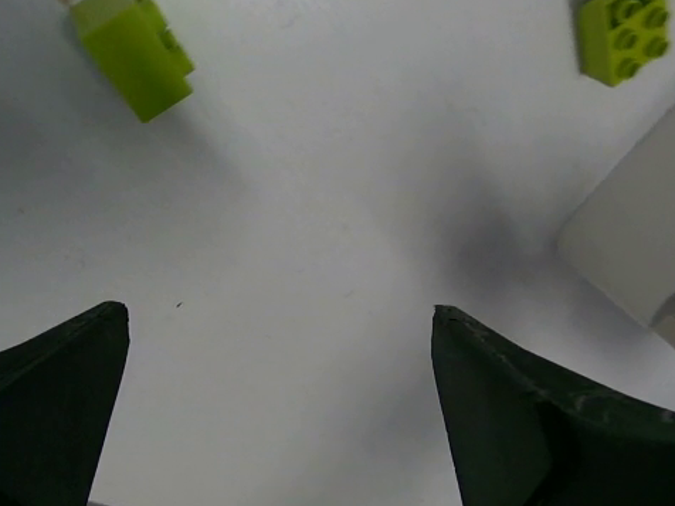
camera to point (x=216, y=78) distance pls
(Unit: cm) 20.5
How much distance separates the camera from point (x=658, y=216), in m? 0.325
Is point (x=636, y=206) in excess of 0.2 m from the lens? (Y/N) Y
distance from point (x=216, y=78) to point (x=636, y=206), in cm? 25.6
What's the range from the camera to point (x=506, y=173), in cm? 30.9
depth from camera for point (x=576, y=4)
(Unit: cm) 25.9
